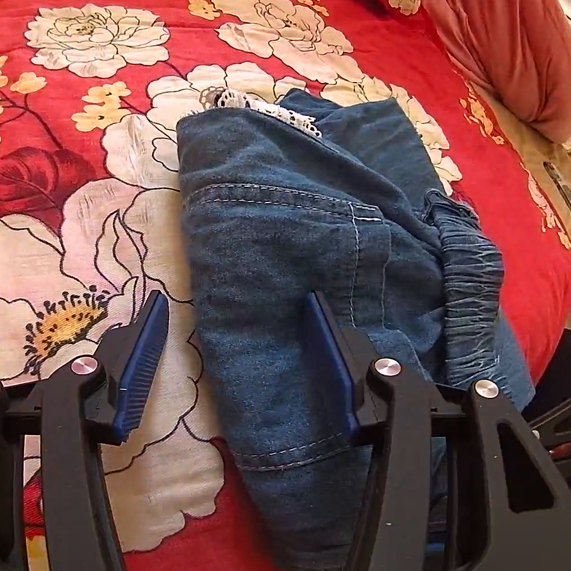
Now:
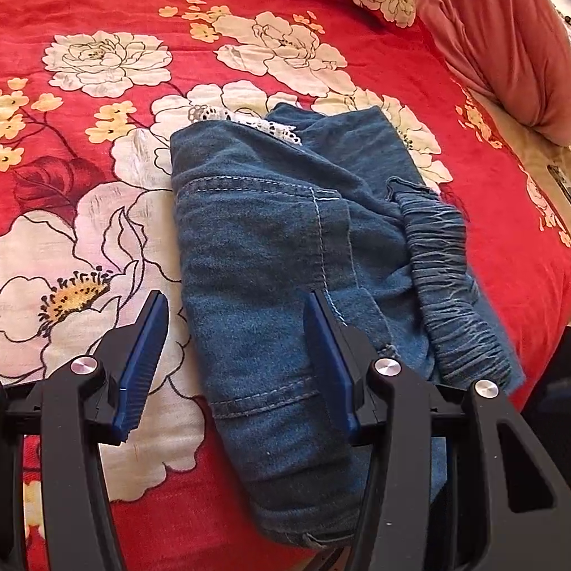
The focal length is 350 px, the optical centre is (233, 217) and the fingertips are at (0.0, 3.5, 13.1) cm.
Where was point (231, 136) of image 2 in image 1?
[254, 129]
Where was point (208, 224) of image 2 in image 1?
[231, 246]
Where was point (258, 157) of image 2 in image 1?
[286, 157]
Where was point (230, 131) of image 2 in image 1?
[253, 123]
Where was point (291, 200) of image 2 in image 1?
[328, 220]
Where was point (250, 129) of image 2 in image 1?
[275, 120]
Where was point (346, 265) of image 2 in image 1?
[376, 299]
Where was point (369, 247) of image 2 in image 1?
[403, 277]
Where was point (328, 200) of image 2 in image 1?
[369, 221]
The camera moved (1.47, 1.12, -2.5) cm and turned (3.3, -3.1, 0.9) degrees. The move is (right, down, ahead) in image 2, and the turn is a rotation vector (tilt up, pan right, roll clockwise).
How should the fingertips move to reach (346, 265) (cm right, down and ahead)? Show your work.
Match in image 1: (376, 299)
Lens distortion: too large to triangulate
Depth ≈ 13.7 cm
Right of the camera ≈ 4.6 cm
Down from the camera ≈ 2.0 cm
From the fingertips = (right, down, depth) - fingertips = (4.6, 2.0, 13.7) - (0.0, 3.5, 13.1) = (4.6, -1.5, 0.6) cm
Between the fingers? maybe
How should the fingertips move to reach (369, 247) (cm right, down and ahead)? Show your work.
Match in image 1: (403, 277)
Lens distortion: too large to triangulate
Depth ≈ 14.5 cm
Right of the camera ≈ 6.0 cm
Down from the camera ≈ 1.3 cm
From the fingertips = (right, down, depth) - fingertips = (6.0, 1.3, 14.5) - (0.0, 3.5, 13.1) = (6.0, -2.2, 1.4) cm
Between the fingers? no
